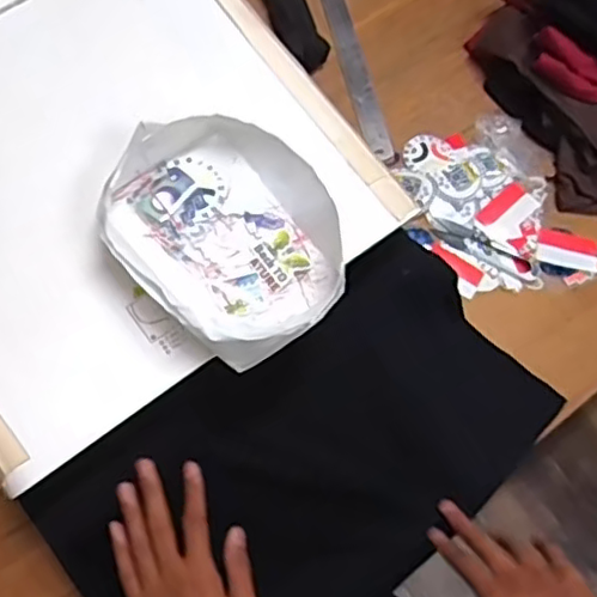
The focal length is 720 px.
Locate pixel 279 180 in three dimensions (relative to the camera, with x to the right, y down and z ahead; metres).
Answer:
(-0.016, -0.095, 0.590)

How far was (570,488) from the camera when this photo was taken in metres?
1.50

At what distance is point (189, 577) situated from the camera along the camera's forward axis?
0.55 metres

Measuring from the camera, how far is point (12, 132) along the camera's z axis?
1.986 ft

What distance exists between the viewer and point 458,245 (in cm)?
79.2

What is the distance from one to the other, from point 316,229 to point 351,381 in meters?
0.20

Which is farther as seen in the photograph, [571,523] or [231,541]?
[571,523]

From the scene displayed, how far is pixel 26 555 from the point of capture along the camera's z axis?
25.60 inches

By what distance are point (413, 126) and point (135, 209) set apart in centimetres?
40.1

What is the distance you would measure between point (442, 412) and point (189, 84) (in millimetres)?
388

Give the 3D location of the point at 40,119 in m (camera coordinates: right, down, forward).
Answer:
(-0.221, -0.153, 0.614)

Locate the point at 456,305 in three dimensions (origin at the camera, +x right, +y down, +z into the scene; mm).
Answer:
(157, 8, 735)

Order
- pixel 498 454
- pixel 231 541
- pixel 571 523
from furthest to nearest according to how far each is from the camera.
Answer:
pixel 571 523
pixel 498 454
pixel 231 541

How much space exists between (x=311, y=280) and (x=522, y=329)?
0.986 feet

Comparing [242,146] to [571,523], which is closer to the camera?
[242,146]

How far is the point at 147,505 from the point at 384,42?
23.75 inches

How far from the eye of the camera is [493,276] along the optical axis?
0.78 meters

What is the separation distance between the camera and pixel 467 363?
0.73 meters

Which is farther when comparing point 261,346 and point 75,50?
point 75,50

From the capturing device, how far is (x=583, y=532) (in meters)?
1.48

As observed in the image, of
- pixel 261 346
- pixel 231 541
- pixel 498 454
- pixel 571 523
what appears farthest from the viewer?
pixel 571 523

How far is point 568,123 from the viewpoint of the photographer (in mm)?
809

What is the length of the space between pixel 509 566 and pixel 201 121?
1.515 ft
